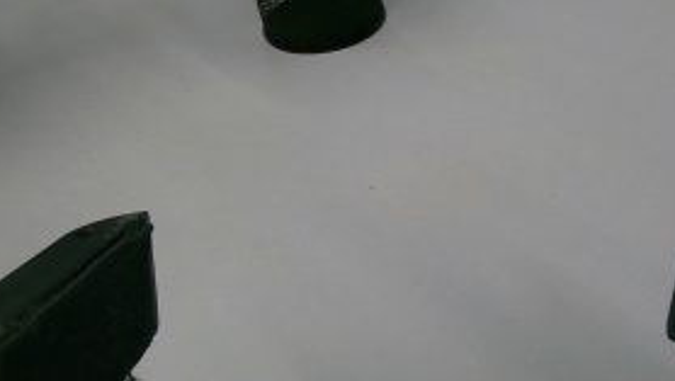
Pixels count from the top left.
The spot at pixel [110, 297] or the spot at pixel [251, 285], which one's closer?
the spot at pixel [110, 297]
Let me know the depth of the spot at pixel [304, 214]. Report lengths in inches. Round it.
9 inches
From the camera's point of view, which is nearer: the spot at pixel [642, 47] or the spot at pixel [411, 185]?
the spot at pixel [411, 185]
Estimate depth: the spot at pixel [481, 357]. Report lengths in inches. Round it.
7 inches
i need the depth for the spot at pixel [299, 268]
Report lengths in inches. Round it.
8 inches
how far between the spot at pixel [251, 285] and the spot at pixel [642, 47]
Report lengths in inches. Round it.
9 inches
